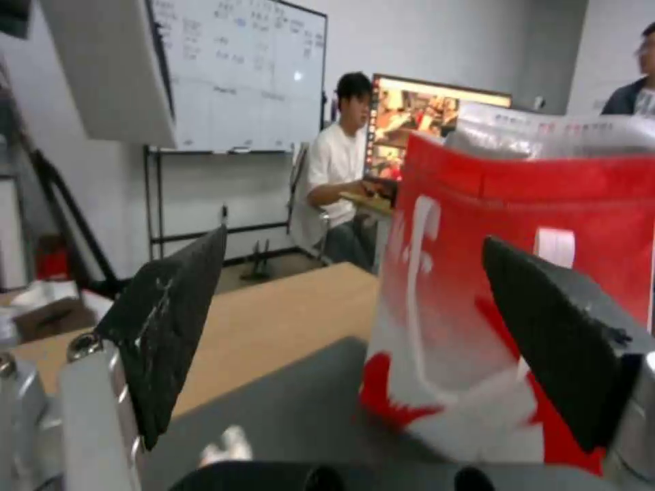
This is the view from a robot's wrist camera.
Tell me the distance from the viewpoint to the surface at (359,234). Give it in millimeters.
About 2064 mm
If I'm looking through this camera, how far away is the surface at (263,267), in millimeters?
About 3151 mm
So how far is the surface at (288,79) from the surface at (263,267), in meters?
About 1.321 m
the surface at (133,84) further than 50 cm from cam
Yep
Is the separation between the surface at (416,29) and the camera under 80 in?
Nope
